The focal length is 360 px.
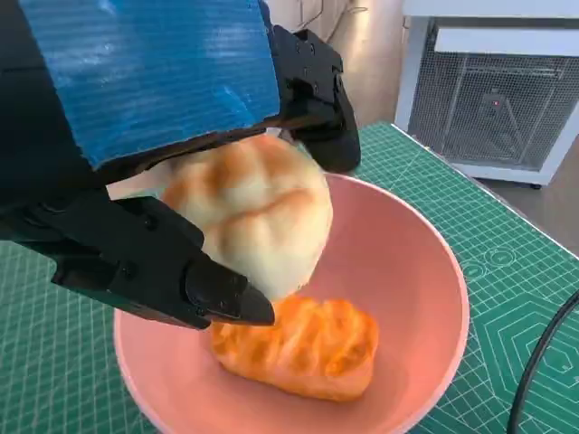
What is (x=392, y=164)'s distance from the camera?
0.444m

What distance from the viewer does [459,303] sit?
19.4cm

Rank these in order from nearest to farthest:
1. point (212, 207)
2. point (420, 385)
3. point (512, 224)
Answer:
1. point (212, 207)
2. point (420, 385)
3. point (512, 224)

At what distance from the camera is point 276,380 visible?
20.5cm

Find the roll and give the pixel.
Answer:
[250, 212]

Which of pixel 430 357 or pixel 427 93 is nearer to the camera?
pixel 430 357

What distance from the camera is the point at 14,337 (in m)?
0.286

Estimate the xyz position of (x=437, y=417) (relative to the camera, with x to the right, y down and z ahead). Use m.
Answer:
(0.099, 0.131, 0.232)

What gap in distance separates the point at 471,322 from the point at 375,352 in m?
0.103

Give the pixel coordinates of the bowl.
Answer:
[425,297]

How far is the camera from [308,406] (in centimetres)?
20.8

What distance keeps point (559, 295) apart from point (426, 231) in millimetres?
164

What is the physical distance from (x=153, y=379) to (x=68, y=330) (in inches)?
6.35

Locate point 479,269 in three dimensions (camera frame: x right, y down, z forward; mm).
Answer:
(173, 46, 320)

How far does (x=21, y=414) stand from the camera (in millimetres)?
243

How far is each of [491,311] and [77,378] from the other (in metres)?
0.327

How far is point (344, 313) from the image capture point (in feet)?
0.727

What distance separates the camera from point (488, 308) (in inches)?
11.42

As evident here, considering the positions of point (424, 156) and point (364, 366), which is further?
point (424, 156)
